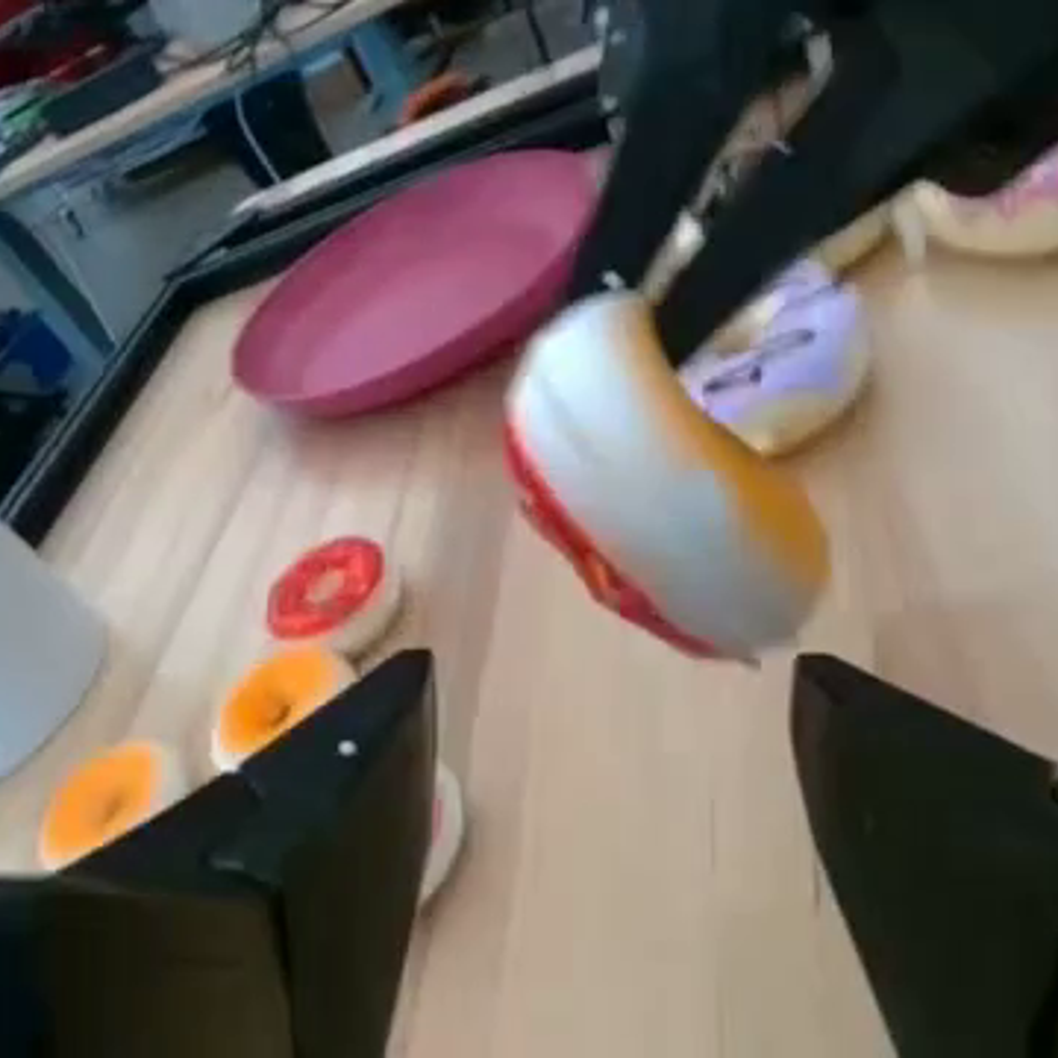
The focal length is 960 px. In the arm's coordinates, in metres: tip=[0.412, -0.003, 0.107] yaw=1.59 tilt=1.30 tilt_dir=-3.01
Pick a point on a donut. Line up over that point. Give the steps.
Donut: at (119, 792)
Where the gripper would land: (622, 705)
Offset right in the picture ≈ -0.183 m
Offset up in the picture ≈ 0.106 m (measured parallel to the ground, though from here the point appears below the landing spot)
Picture right, in the arm's axes = (cos(yaw), sin(yaw)) = (cos(1.59), sin(1.59)) = (-0.019, 1.000)
Picture up, in the arm's axes = (-sin(yaw), cos(yaw)) = (-1.000, -0.019)
Move = offset right × picture right + offset up × picture up = -0.183 × (-0.019, 1.000) + 0.106 × (-1.000, -0.019) = (-0.103, -0.185) m
Target = tip + move = (0.412, -0.003) + (-0.103, -0.185) = (0.309, -0.188) m
Distance to move = √((-0.103)² + (-0.185)²) = 0.212 m
Lined up to begin with (within 0.02 m)? 0.212 ≥ 0.02, so no
